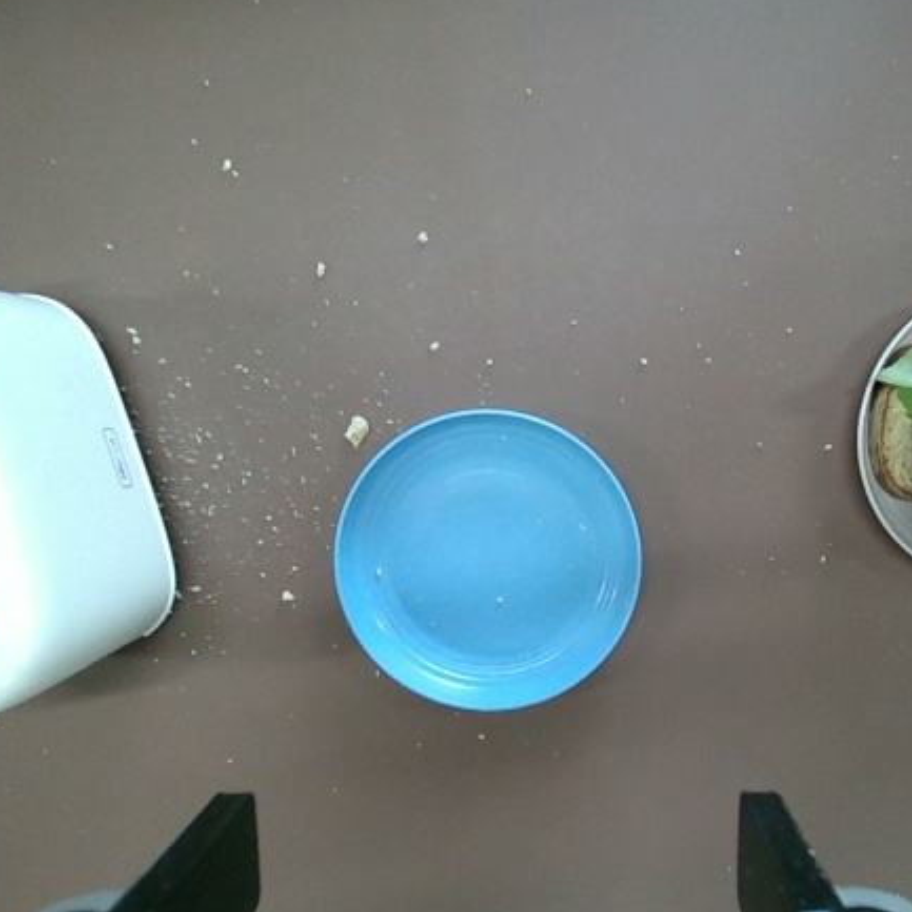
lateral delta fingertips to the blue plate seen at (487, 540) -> 1.3 inches left
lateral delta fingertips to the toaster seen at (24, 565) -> 9.6 inches left
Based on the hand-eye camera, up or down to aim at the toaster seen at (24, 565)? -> Up
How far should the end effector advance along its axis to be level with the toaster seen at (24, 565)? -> About 8.9 inches
